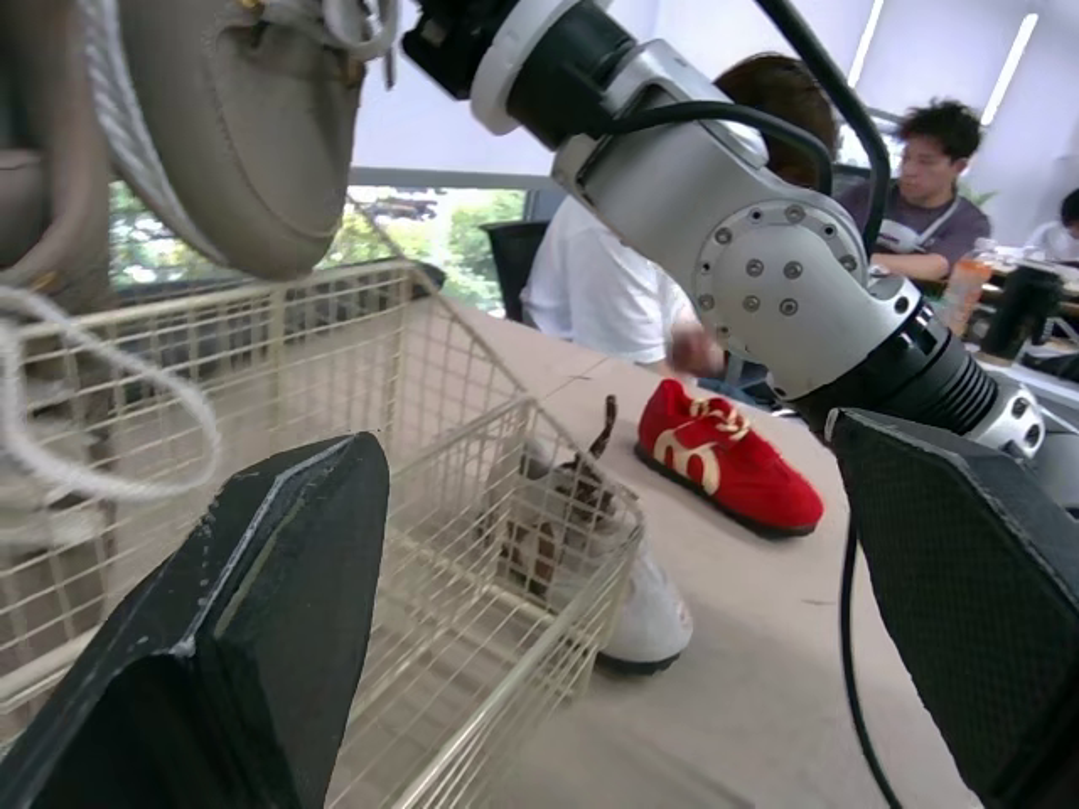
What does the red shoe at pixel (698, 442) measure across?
Just about 2.6 in.
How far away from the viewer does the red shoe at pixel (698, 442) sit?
Looks like 20.4 in.
